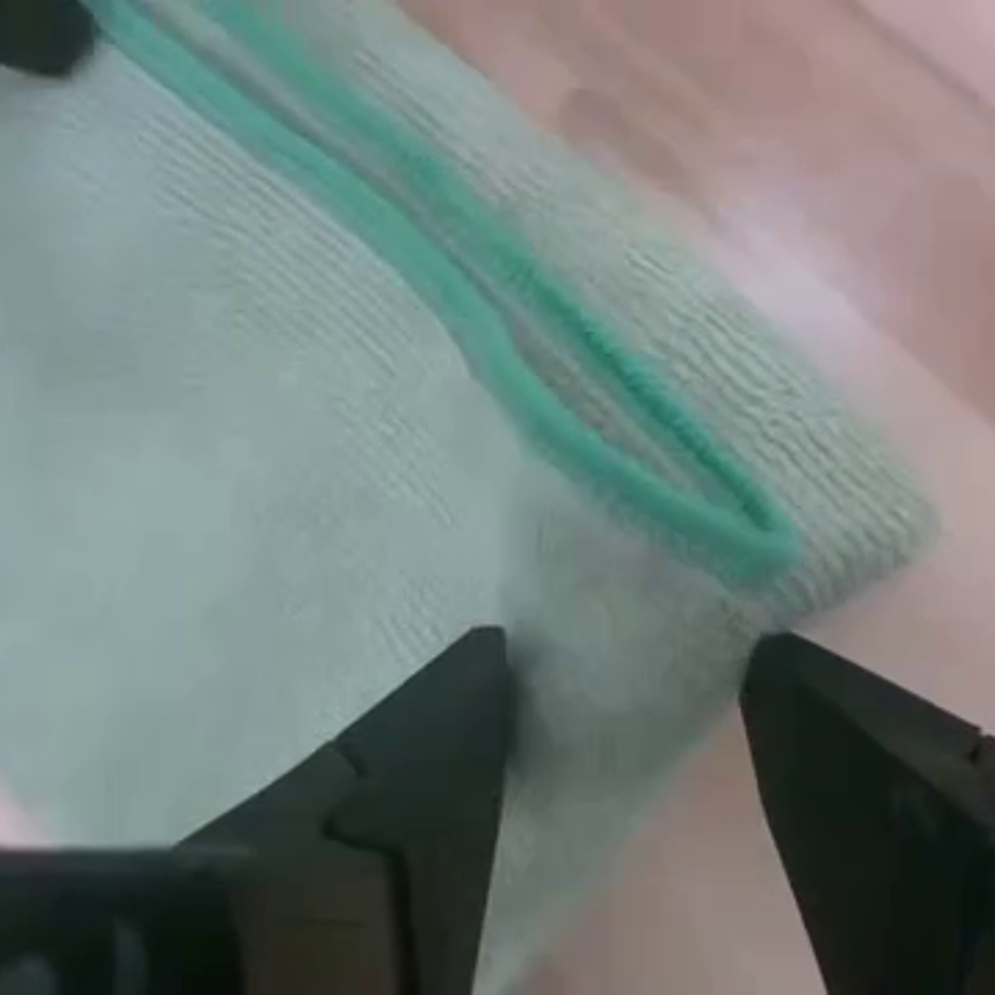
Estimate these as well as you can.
Measure how far the doubled hem near (717, 526) sits above or below the gripper's centerline in the wrist view. [cm] Write numbers in words.
Answer:
Up one centimetre.
Robot, how far forward along the approach axis is the doubled hem near (717, 526) from your fingertips (cm)? Write numbers in words.
Answer:
Two centimetres.
State whether the doubled hem near (717, 526) appears left or right of the gripper.
Answer:
Right.
